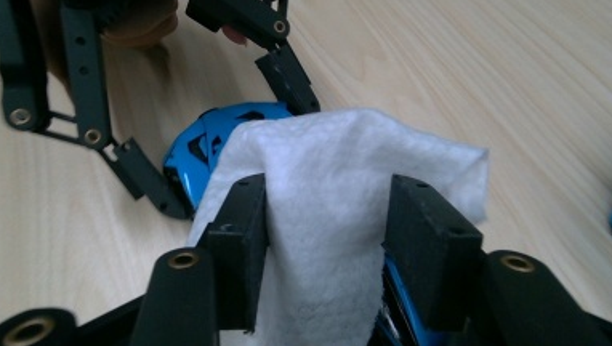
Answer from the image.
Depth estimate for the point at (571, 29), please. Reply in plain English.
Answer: 0.241 metres, roughly.
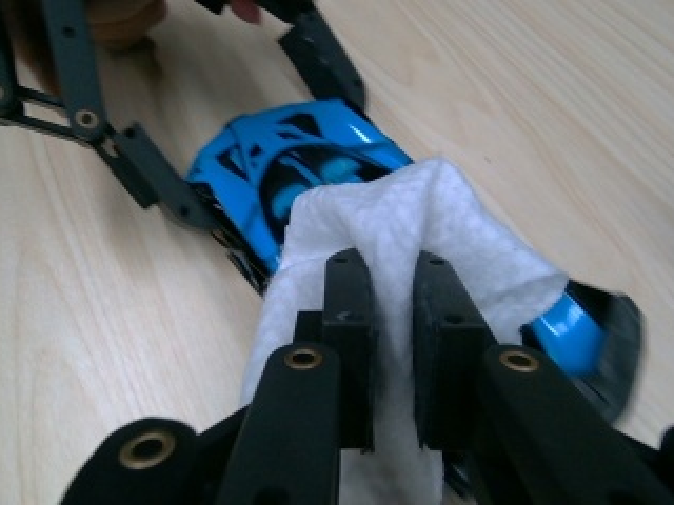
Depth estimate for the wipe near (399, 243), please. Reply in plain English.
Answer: 0.086 metres, roughly.
